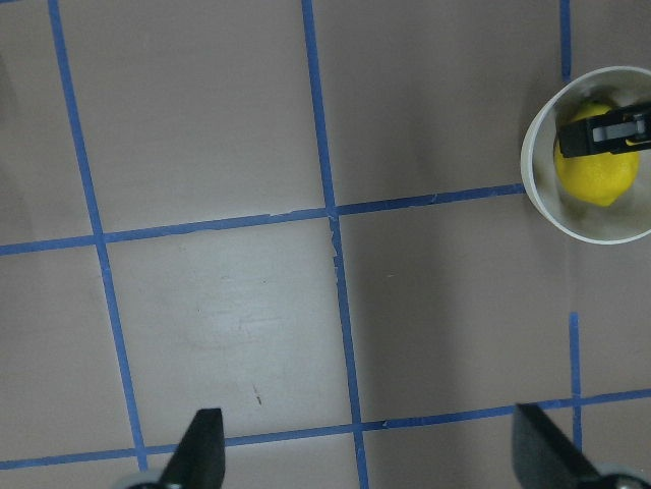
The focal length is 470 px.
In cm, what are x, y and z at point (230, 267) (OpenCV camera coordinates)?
(-10.1, 2.2, 48.9)

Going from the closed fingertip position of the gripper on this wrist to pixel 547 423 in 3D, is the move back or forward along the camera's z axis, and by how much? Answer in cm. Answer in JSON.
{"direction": "back", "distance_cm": 3.1}

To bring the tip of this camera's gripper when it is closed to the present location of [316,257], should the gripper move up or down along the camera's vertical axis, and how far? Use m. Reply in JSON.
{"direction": "up", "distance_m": 0.046}

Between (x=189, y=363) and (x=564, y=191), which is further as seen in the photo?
(x=189, y=363)

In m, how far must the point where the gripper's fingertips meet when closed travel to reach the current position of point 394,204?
0.338

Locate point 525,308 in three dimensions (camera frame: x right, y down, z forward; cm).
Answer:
(20.8, 6.5, 49.7)

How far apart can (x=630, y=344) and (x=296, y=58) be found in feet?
1.505

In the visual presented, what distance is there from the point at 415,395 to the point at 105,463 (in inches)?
13.86

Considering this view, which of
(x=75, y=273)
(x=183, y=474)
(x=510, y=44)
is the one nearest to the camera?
(x=183, y=474)

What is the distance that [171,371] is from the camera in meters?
0.507

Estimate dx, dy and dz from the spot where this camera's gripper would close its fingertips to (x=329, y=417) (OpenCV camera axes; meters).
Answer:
(-0.012, 0.129, 0.356)

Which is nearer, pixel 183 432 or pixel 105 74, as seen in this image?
pixel 105 74

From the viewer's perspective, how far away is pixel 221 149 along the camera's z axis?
470 millimetres

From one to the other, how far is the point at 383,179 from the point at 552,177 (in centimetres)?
16.9

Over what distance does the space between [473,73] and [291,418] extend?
403 millimetres

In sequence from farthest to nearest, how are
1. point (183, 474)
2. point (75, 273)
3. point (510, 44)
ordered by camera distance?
point (75, 273) > point (510, 44) > point (183, 474)

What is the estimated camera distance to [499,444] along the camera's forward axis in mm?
522

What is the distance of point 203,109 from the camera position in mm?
463

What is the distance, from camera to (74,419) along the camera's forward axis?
1.691ft

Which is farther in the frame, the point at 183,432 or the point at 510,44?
the point at 183,432

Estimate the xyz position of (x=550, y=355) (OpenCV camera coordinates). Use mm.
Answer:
(239, 116, 506)

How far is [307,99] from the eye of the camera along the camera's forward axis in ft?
1.516

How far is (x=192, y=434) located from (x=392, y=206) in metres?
0.378

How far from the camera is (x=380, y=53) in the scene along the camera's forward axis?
455 millimetres

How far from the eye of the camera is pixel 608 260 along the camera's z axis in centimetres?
49.0

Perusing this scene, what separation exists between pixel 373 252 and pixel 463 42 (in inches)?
8.70

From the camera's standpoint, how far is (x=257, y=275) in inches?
19.30
